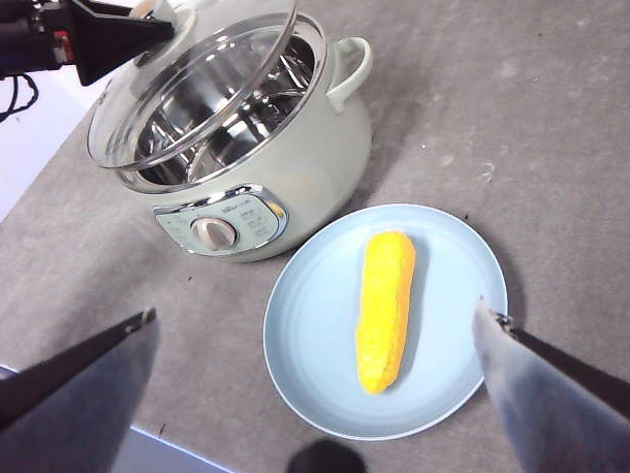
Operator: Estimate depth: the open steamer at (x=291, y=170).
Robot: 39.1 centimeters
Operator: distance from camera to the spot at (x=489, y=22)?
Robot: 54.1 centimeters
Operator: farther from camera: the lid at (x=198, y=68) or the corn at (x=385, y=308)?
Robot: the lid
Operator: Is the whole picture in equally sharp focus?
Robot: No, the gripper fingers at the near edges are blurry, while the middle of the scene is clearer.
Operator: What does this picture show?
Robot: A long yellow food-like item lies on a light blue plate beside a pale electric pot, while a black robot gripper holds the pot's clear lid tilted over it.
